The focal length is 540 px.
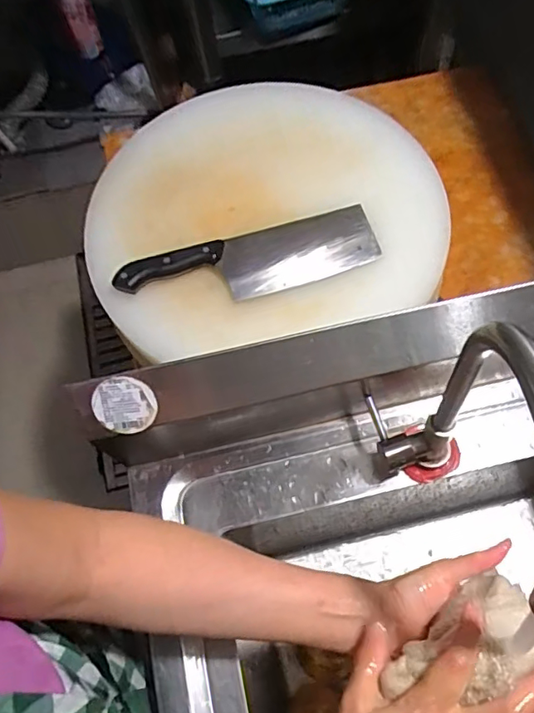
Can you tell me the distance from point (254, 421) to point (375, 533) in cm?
26.4

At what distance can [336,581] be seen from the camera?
37.9cm

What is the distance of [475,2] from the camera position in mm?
1046

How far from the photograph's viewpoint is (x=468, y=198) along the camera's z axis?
2.352ft

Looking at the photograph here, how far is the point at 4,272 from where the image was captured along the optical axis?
4.988ft

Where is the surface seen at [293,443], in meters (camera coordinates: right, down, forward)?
(0.031, 0.091, 0.524)

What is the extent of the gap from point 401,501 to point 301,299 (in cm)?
24.6

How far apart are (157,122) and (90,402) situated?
15.54 inches

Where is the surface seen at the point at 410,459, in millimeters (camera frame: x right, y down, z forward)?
(134, 97, 470)

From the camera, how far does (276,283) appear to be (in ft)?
1.939

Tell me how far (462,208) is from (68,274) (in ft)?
3.702

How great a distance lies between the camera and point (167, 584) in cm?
35.2

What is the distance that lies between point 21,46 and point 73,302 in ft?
1.897

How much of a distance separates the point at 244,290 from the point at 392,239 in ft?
0.571

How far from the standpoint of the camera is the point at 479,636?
31.6cm

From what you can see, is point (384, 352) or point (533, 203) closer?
point (384, 352)

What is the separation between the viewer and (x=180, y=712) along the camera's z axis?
16.59 inches

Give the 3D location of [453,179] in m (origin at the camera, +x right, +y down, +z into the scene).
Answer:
(0.253, -0.223, 0.725)

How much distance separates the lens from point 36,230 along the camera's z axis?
145.2cm
